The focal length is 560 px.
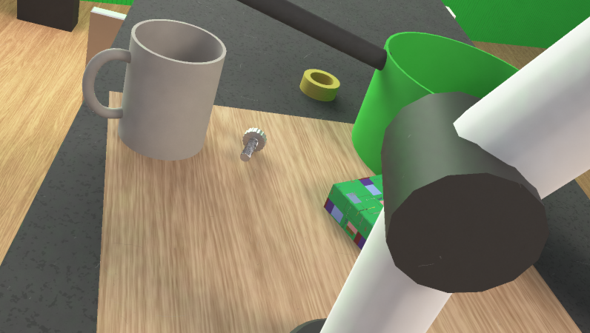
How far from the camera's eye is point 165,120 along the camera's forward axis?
0.50 m

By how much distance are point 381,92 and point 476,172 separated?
0.38 m

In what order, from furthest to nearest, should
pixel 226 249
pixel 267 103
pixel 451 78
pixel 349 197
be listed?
pixel 451 78 > pixel 267 103 > pixel 349 197 > pixel 226 249

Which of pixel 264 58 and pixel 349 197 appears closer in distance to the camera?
pixel 349 197

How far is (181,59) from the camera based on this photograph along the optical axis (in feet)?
1.80

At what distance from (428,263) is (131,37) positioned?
0.34 metres

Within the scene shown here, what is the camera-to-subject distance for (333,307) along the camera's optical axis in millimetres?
327

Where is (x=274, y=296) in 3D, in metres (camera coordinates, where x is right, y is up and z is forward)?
(-0.016, -0.099, 0.430)

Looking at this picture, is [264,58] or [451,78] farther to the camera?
[264,58]

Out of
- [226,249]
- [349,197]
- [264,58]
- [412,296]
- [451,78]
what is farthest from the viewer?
[264,58]

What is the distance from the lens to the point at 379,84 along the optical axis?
0.60 meters

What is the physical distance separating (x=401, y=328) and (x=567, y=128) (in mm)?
131

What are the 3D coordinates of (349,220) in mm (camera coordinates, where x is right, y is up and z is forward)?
(49, -49, 509)

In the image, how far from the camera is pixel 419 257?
24.6 cm

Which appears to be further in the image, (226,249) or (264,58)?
(264,58)

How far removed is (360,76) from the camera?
81.2 cm

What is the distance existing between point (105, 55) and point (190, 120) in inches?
3.53

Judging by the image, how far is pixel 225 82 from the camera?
67.9 centimetres

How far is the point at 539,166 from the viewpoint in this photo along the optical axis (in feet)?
0.75

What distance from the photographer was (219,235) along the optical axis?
46.5cm

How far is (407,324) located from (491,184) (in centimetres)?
10.0

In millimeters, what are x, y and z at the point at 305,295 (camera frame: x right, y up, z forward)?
(8, -101, 440)

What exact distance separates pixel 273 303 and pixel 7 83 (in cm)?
207.0
